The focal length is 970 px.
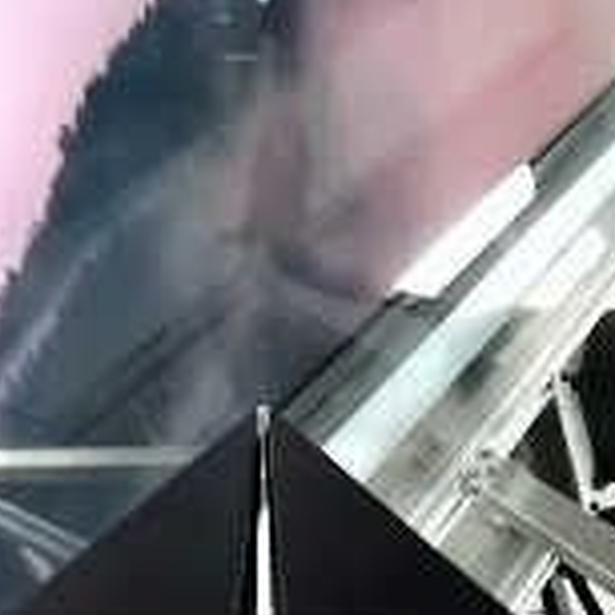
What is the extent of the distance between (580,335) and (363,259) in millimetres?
237

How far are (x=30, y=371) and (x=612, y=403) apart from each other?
1.545 ft

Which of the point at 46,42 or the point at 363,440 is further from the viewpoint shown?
the point at 363,440

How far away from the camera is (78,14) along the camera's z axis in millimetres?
400

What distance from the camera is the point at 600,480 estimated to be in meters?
0.78

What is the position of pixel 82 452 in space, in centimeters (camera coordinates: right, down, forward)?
(-10.3, 6.6, 43.8)

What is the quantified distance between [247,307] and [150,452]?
0.09m

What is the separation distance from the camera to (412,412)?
612mm

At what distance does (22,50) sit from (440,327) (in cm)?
33.7

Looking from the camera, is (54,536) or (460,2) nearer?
(54,536)

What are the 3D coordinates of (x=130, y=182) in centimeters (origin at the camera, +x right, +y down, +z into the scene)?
(-8.0, -5.7, 43.6)

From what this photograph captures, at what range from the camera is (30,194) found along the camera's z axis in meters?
0.40

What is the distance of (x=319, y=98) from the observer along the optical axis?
0.53 meters

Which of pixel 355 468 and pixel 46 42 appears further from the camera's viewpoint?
pixel 355 468

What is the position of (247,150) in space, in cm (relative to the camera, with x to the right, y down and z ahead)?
(-3.1, -8.0, 49.0)

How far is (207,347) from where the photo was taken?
1.606ft

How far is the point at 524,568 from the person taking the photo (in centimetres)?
72.7

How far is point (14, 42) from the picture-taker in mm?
379

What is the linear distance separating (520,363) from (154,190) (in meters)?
0.36

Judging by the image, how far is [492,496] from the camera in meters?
0.61

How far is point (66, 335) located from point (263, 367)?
134 mm
